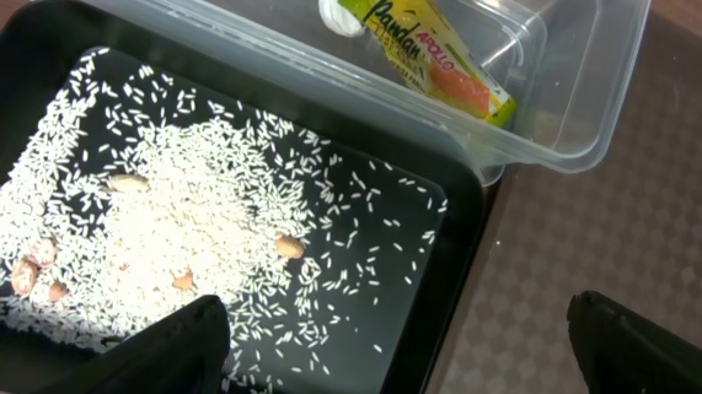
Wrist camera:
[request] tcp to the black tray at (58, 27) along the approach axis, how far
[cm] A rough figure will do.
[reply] 16 cm forward.
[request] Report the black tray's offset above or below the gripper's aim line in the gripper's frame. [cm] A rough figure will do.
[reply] The black tray is 5 cm up.
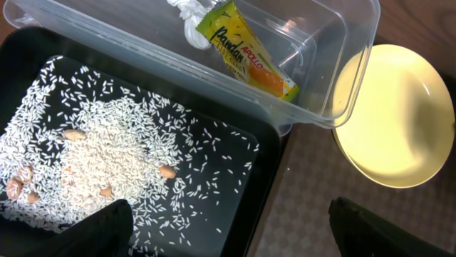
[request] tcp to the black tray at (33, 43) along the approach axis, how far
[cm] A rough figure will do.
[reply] 16 cm forward.
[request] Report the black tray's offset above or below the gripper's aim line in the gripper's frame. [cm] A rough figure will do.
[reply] The black tray is 5 cm up.
